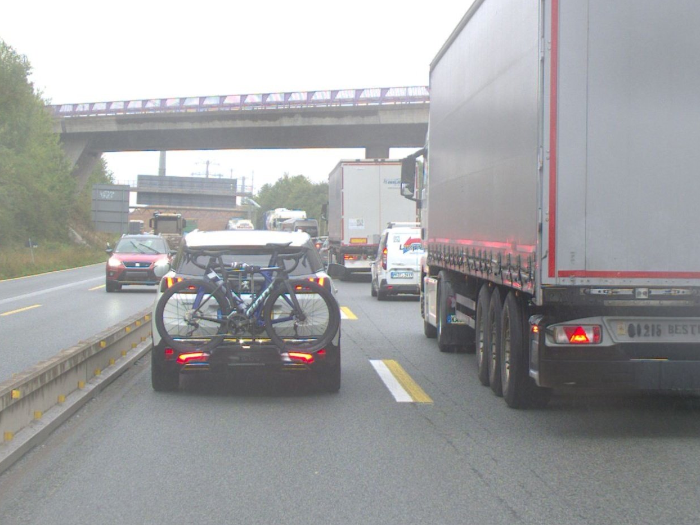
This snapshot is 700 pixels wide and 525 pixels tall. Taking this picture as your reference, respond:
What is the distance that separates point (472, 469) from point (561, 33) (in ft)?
11.0

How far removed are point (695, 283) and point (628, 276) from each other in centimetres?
48

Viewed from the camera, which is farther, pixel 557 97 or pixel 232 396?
pixel 232 396

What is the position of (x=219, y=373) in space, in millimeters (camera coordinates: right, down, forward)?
(-1162, 986, 17124)

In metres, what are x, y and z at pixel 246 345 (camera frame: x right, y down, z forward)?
(-0.94, 0.75, 17.51)

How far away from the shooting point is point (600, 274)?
1405 centimetres

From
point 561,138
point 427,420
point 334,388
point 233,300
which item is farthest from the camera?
point 334,388

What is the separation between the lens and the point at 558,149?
14049 mm

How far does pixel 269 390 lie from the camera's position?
55.9 ft

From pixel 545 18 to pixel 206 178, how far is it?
13.8ft

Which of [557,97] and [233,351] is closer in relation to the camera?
[557,97]

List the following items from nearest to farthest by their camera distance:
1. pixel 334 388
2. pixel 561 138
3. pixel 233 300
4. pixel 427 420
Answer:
pixel 561 138 < pixel 427 420 < pixel 233 300 < pixel 334 388

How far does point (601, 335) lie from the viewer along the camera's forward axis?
14115mm

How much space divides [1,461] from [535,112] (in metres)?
4.80

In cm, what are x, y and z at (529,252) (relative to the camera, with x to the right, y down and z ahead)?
(151, -8, 1622)

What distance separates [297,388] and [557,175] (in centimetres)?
443

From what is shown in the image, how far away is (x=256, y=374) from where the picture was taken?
17.7 m

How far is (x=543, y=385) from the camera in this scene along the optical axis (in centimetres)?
1409

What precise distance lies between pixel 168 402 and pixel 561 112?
4872 millimetres

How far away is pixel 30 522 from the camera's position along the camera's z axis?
400 inches

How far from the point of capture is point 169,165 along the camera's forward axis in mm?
17005

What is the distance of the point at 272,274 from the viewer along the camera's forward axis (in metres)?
17.1

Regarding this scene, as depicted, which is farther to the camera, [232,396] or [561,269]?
[232,396]
